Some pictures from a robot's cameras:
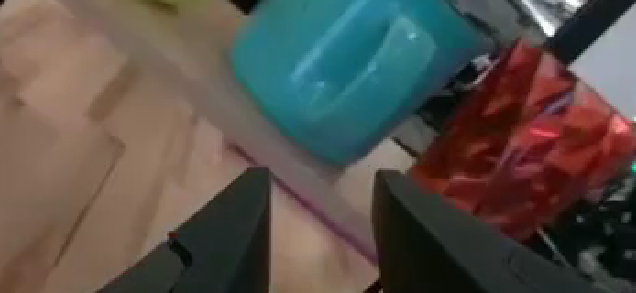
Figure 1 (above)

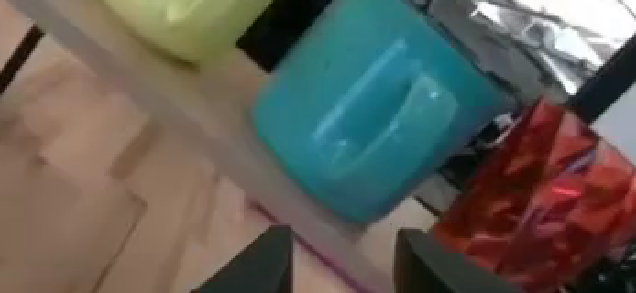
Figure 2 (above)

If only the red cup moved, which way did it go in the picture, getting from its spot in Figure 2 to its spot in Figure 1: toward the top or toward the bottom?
toward the top
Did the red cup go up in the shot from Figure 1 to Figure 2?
no
